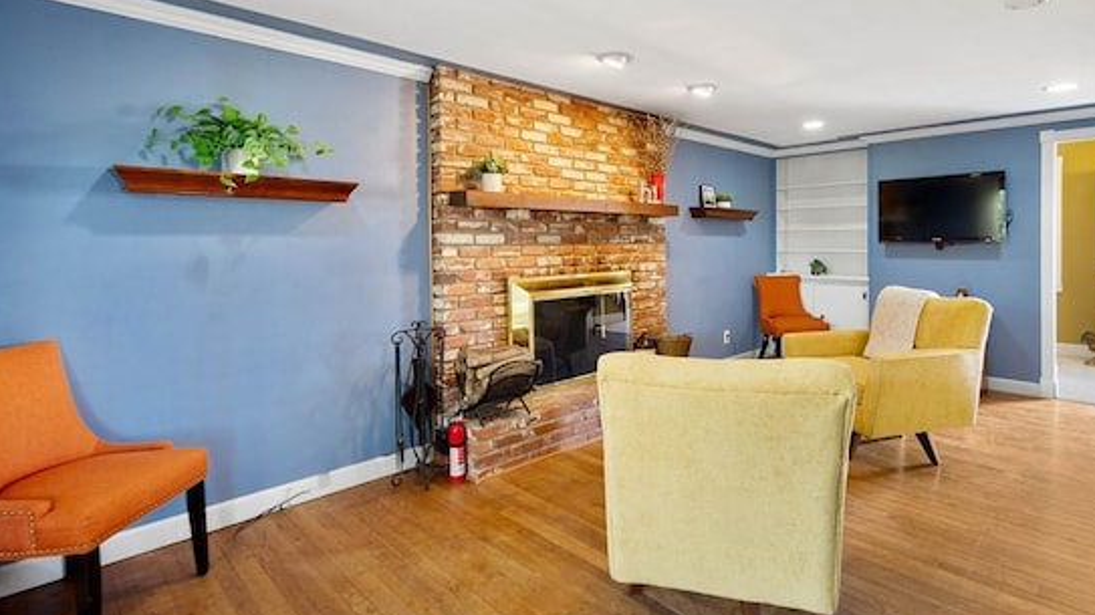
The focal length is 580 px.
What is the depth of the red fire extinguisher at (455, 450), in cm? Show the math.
Endpoints: (456, 419), (457, 482)
True size ≈ 34.5 cm
Size in pixels = √((457 − 456)² + (482 − 419)²) = 63 px
Depth = focal length × true size ÷ size in pixels = 580 × 34.5 ÷ 63 = 317.6 cm
